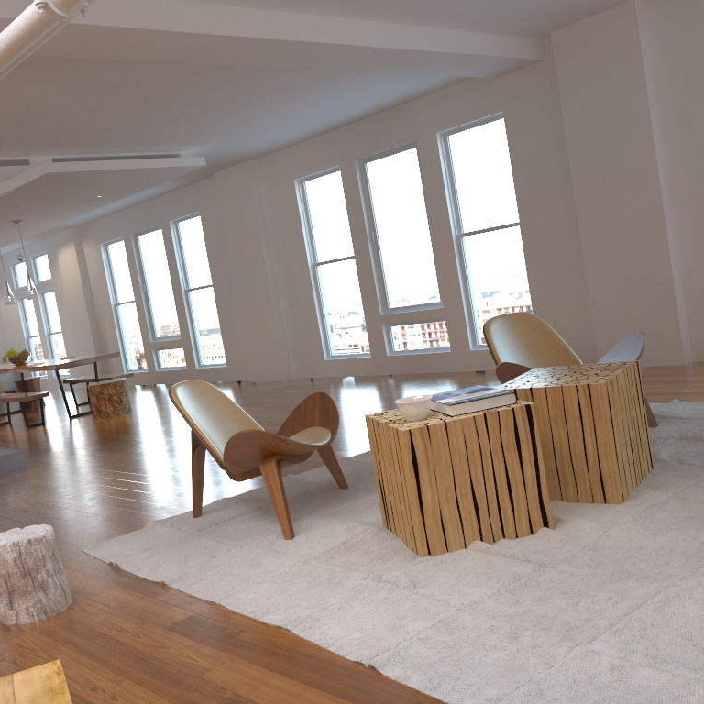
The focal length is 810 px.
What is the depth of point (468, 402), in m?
3.36
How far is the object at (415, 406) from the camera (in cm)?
330.0
